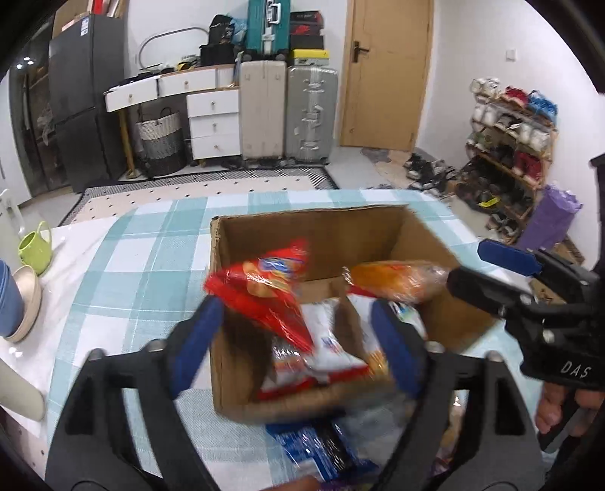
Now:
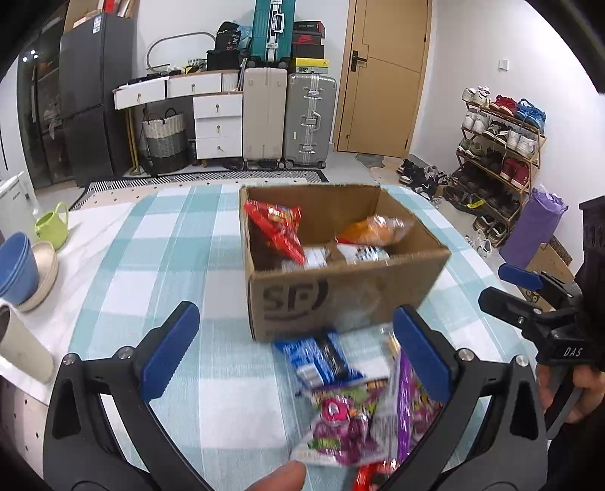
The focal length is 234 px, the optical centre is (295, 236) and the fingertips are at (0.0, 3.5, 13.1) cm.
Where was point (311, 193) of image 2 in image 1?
[312, 219]
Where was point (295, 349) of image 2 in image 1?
[291, 441]
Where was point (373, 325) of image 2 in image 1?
[391, 400]
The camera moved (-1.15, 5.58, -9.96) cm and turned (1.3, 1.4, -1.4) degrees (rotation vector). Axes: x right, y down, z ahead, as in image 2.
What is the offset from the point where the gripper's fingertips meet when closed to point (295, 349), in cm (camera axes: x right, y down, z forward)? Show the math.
Same point in image 1: (291, 441)
Lens distortion: too large to triangulate
Estimated depth ≈ 24.3 cm
Right of the camera ≈ 0.0 cm
Down from the camera ≈ 12.9 cm
Offset = (right, down, depth) - fingertips = (0.0, 12.9, 24.3) - (0.0, 3.5, 13.1) = (0.0, 9.4, 11.2) cm
Between the fingers? no
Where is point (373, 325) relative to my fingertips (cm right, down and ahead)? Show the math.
Same point in image 1: (391, 400)
Lens distortion: too large to triangulate
Estimated depth ≈ 28.6 cm
Right of the camera ≈ 10.4 cm
Down from the camera ≈ 11.9 cm
Offset = (right, down, depth) - fingertips = (10.4, 11.9, 28.6) - (0.0, 3.5, 13.1) = (10.4, 8.4, 15.5) cm
Between the fingers? no
